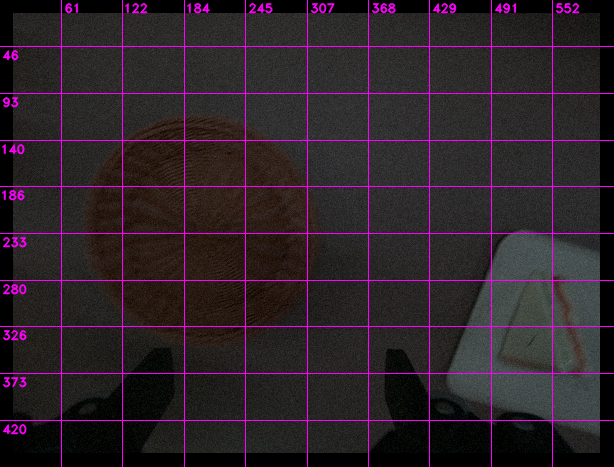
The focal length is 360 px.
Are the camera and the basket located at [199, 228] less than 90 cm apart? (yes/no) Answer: Yes
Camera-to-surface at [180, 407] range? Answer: 54.5 cm
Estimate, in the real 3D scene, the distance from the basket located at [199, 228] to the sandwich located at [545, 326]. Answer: 52.2 cm
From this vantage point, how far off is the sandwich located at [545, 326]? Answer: 52.9 cm
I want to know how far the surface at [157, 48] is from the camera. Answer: 47.0 cm
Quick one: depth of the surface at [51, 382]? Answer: 53.6 cm
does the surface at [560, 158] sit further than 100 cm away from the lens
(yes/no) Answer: No
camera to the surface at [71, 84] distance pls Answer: 47.4 cm
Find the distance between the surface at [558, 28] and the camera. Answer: 47.4 cm
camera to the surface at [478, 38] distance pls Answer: 47.4 cm
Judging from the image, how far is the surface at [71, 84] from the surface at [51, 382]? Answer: 42.7 cm
